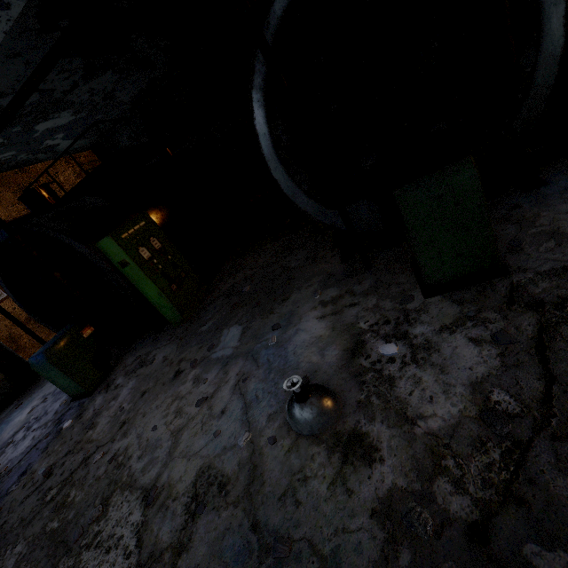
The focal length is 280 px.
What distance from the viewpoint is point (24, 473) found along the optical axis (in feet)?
16.5

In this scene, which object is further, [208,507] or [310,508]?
[208,507]

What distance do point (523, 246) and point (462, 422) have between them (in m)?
2.25

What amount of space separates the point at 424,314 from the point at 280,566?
2573mm

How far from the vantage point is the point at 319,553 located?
198 centimetres

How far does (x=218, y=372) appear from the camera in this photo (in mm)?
4359

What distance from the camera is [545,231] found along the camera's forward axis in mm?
3203

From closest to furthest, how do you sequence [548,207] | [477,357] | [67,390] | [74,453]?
[477,357] → [548,207] → [74,453] → [67,390]

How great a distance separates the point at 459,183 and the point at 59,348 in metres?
7.56

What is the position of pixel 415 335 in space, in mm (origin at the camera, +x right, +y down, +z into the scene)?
(1390, 548, 2996)

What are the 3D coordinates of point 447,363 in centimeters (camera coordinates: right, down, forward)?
(149, 72, 258)

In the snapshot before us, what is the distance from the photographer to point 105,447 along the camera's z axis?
14.3 feet

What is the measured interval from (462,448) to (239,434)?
7.18ft

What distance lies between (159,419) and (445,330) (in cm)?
402

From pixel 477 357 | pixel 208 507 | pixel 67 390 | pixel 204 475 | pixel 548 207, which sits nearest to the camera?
pixel 477 357

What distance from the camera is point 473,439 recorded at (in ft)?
6.66

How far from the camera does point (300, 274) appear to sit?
18.2 ft

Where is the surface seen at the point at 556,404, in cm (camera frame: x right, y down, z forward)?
(187, 82, 195)

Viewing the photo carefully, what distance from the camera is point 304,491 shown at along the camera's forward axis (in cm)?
235

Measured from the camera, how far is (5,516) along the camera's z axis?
14.1ft

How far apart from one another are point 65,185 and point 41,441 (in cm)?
1383

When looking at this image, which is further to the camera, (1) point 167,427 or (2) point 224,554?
(1) point 167,427
